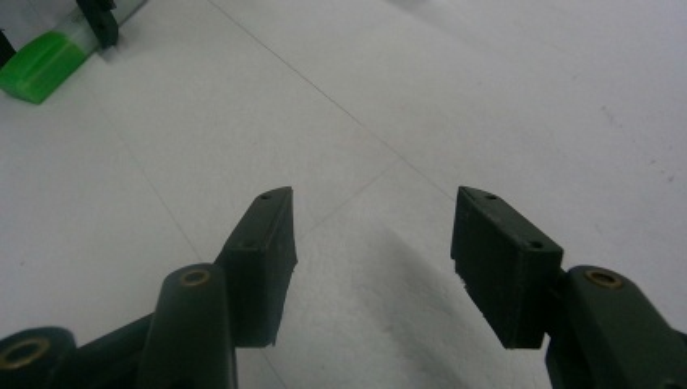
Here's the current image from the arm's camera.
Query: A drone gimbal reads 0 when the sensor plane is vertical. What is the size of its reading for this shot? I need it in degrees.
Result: 61 deg
